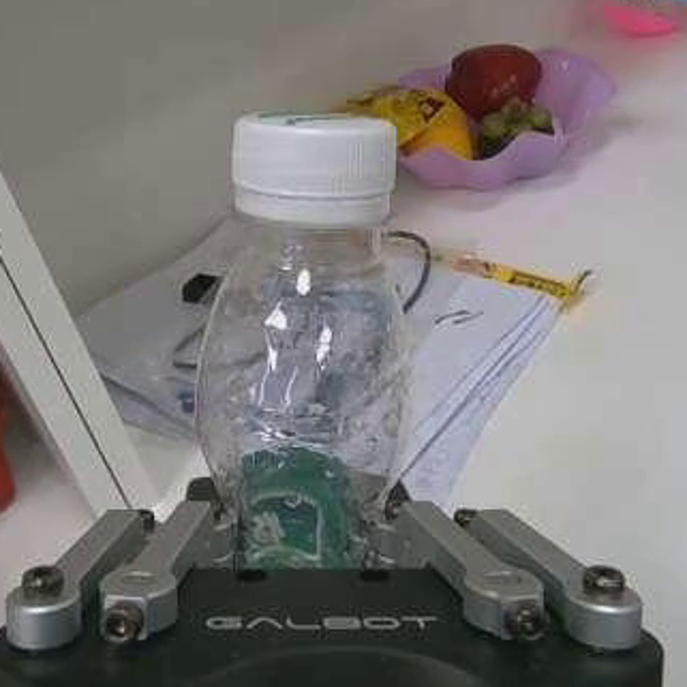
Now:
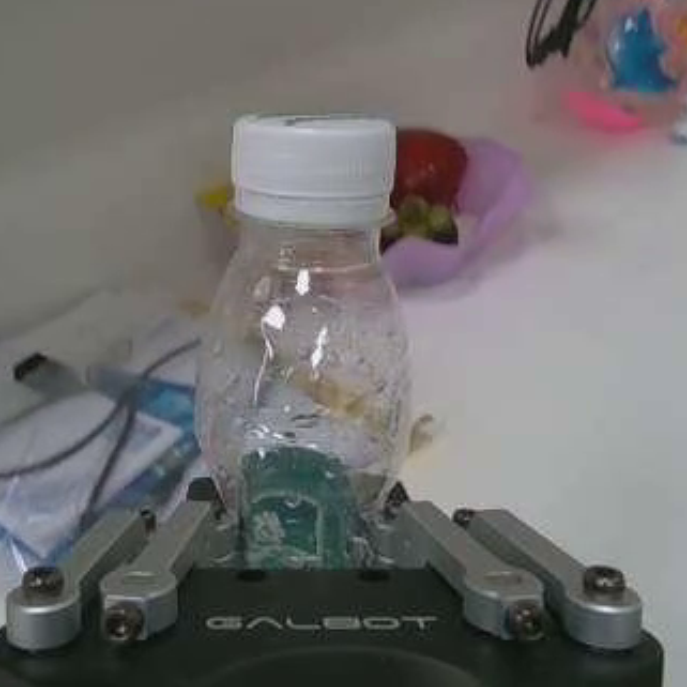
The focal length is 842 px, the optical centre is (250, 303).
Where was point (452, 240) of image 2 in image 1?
[552, 135]
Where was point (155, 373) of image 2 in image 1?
hidden
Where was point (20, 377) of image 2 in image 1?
[191, 297]
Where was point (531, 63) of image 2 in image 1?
out of view
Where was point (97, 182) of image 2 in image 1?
[218, 120]
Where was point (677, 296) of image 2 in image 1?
out of view
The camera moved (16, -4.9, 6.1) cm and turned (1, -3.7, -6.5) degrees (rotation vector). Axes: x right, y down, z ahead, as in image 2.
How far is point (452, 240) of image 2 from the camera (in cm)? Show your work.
Same point in image 1: (552, 135)
Lens distortion: small
Corrected for the turn = (552, 135) rotated by (-1, 3.7, 6.5) degrees = (631, 185)
Disparity in x = 631 − 452 = 179 px
Pixels from centre = 631 − 250 = 381 px
Depth = (focal length × move right − pixels from centre × move ahead) ÷ disparity = (842 × 16 − 381 × 6.1) ÷ 179 = (13472 − 2324.1) ÷ 179 = 11147.9 ÷ 179 = 62.3 cm
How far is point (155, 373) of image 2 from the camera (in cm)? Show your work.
Same point in image 1: hidden, so can't triangulate
Depth ≈ 56.2 cm
